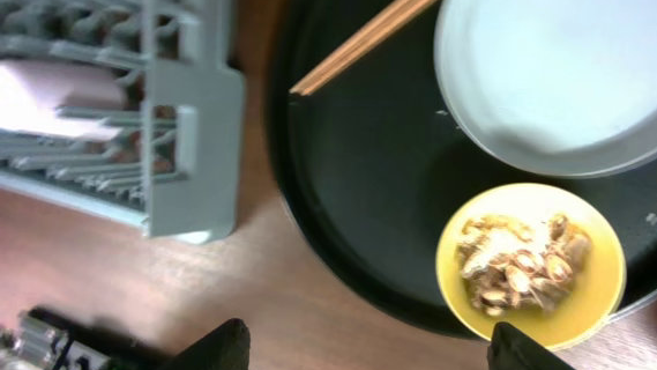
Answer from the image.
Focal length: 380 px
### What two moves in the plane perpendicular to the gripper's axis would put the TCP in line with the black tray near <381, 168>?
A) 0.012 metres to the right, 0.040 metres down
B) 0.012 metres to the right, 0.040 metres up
A)

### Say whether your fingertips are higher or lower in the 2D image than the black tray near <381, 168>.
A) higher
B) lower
B)

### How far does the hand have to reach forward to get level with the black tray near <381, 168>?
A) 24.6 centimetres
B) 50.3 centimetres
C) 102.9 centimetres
A)

